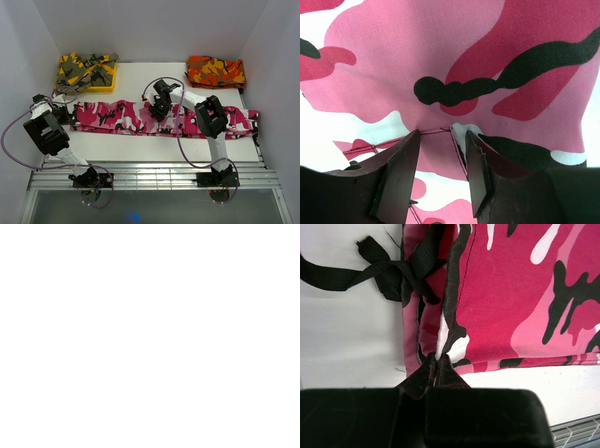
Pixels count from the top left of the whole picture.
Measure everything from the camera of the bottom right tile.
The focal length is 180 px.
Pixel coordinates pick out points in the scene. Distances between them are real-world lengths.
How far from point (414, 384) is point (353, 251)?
105 millimetres

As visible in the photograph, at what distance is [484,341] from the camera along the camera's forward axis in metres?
0.197

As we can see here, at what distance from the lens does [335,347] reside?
0.154m

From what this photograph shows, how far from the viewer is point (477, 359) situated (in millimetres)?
201

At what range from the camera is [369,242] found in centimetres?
12.6

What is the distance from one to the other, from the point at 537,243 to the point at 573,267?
0.059 m

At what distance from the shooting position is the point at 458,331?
179 millimetres

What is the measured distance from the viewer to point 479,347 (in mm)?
199

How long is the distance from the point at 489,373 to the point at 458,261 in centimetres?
14.1

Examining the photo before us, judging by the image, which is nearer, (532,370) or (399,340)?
(399,340)

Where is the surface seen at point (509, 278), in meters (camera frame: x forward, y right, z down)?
(0.175, 0.060, -0.057)

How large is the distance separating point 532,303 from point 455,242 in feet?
0.370

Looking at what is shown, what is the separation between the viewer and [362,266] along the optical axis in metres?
0.134

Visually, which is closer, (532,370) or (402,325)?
(402,325)

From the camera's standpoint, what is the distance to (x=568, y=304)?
0.217 m

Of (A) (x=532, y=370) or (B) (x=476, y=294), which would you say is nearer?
(B) (x=476, y=294)

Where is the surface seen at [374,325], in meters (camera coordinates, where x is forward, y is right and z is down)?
(0.156, -0.061, -0.011)
